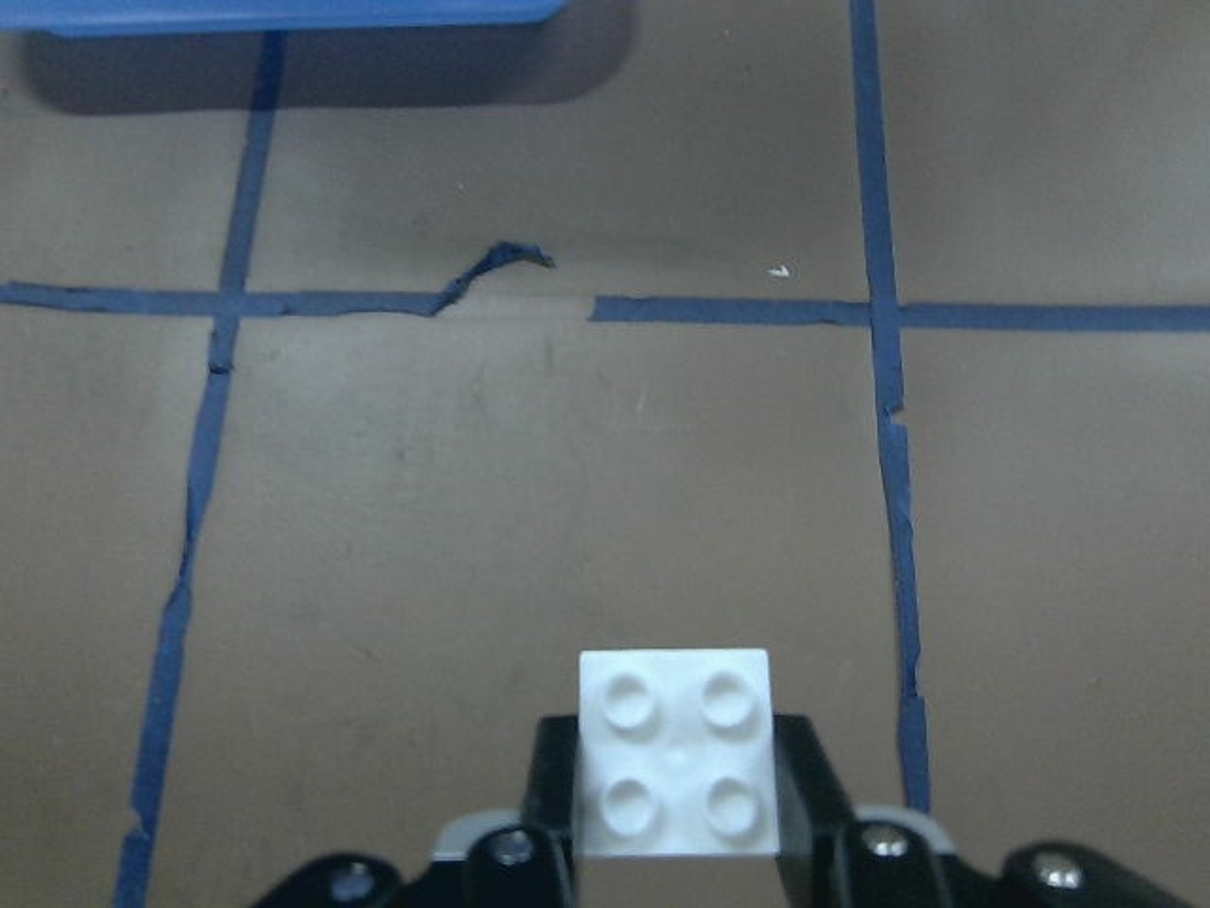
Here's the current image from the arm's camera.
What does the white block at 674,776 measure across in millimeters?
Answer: Maybe 31 millimeters.
